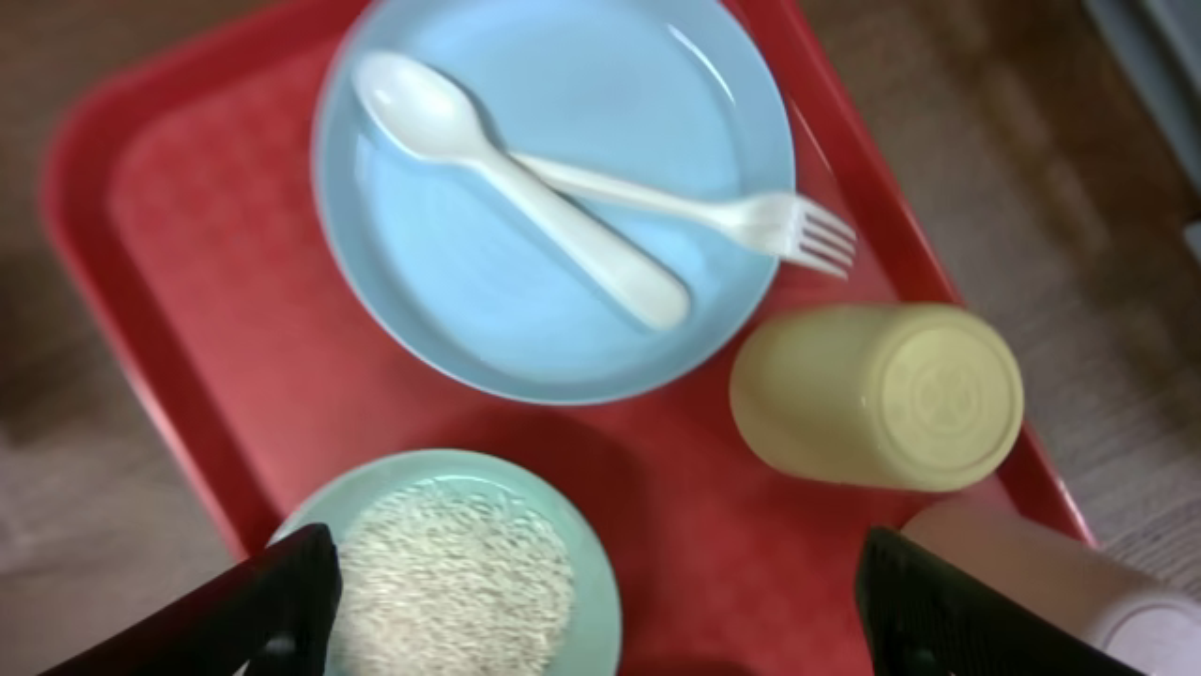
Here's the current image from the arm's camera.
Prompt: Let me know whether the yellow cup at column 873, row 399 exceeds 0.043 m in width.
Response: yes

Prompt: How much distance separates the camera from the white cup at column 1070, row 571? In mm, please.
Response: 197 mm

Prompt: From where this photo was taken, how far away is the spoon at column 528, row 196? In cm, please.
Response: 24.2 cm

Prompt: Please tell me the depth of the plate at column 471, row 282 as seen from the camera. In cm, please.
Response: 24.4 cm

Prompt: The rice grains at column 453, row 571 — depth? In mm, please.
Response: 229 mm

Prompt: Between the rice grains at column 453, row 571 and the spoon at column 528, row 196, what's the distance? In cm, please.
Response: 14.7 cm

